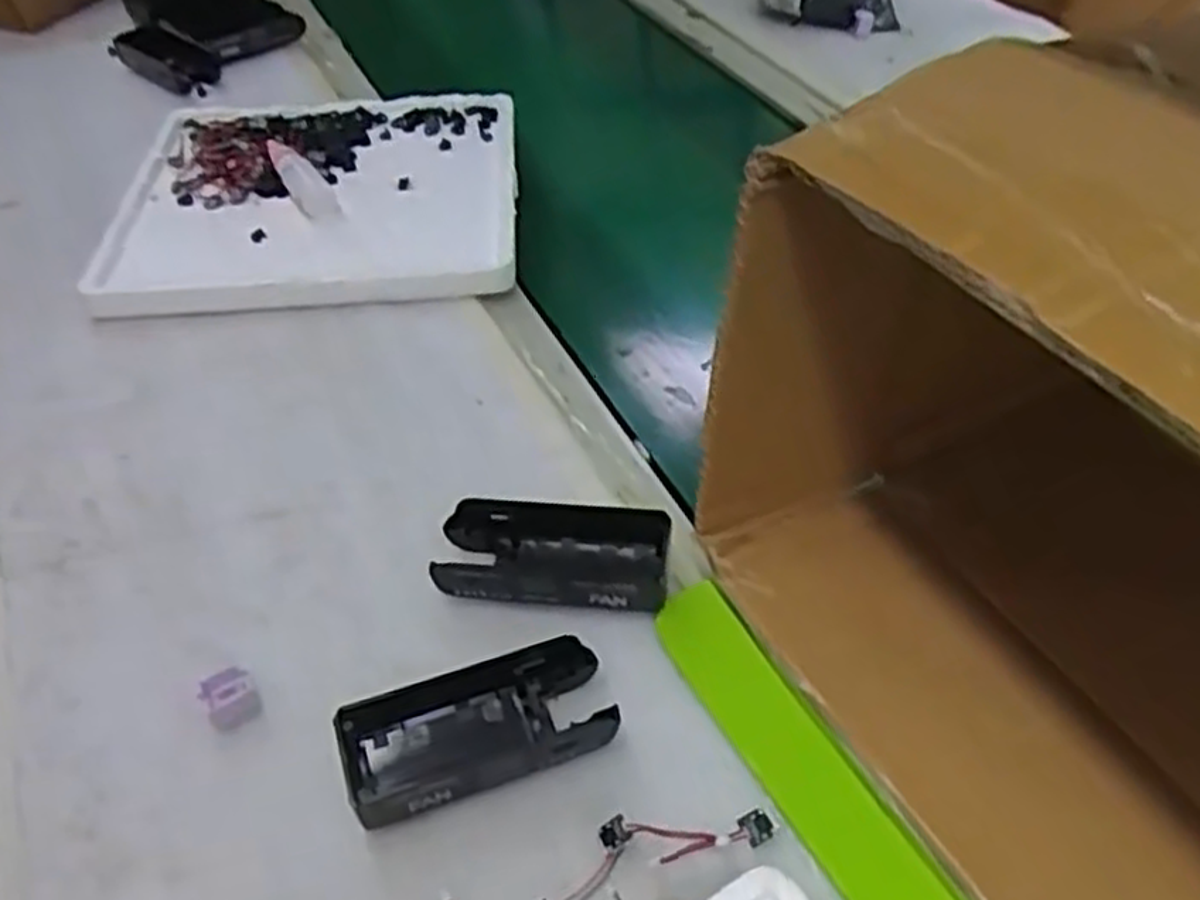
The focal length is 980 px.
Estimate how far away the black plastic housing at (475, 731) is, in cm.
39.9
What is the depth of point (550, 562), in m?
0.449
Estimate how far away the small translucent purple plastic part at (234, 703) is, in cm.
41.5
